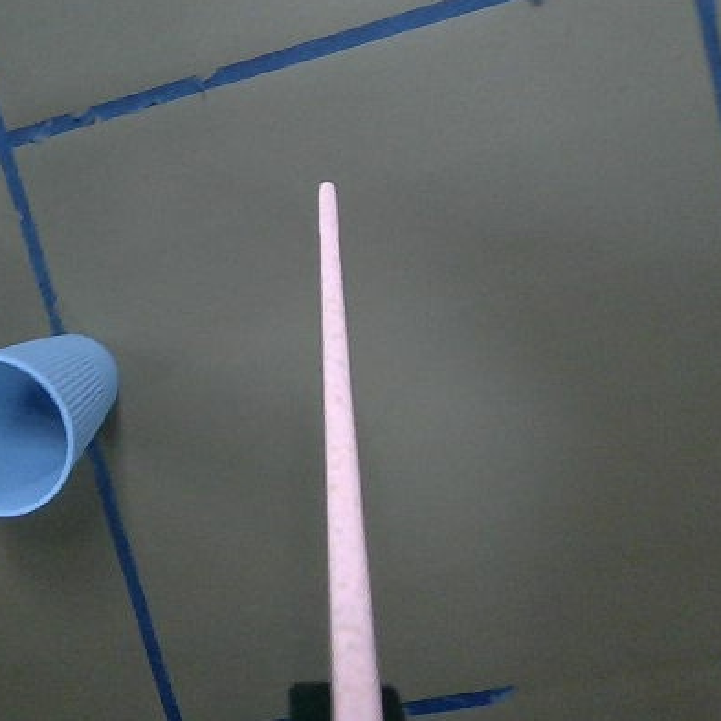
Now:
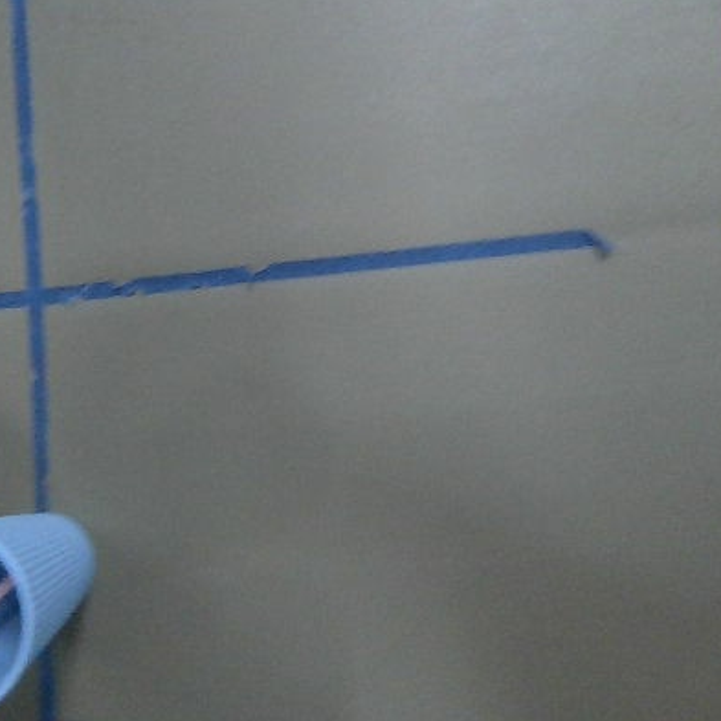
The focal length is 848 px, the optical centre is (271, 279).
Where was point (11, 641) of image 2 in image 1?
[59, 443]
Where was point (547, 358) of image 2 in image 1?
[495, 113]
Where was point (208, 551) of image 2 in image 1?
[212, 342]
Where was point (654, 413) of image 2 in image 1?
[599, 147]
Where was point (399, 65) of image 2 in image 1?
out of view
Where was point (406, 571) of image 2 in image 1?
[391, 328]
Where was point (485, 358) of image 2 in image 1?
[436, 123]
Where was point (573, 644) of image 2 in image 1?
[545, 363]
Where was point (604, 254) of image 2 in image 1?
[539, 0]
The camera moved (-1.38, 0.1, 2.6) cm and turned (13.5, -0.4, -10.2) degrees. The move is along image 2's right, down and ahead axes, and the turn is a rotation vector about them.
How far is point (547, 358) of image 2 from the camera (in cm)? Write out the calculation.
Match in image 1: (495, 113)
Lens distortion: small
Without the rotation = (495, 113) rotated by (-13.5, 0.4, 10.2) degrees = (506, 356)
Disparity in x = 506 - 547 = -41 px
Pixels from centre = 506 - 271 = 235 px
Depth = (focal length × move right - pixels from centre × move ahead) / disparity = (848 × (-1.38) - 235 × 2.6) / (-41) = (-1170.24 - 611) / (-41) = -1781.24 / (-41) = 43.4 cm
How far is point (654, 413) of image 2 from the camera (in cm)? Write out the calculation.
Match in image 1: (599, 147)
Lens distortion: small
Without the rotation = (599, 147) rotated by (-13.5, 0.4, 10.2) degrees = (606, 408)
Disparity in x = 606 - 654 = -48 px
Pixels from centre = 606 - 271 = 335 px
Depth = (focal length × move right - pixels from centre × move ahead) / disparity = (848 × (-1.38) - 335 × 2.6) / (-48) = (-1170.24 - 871) / (-48) = -2041.24 / (-48) = 42.5 cm
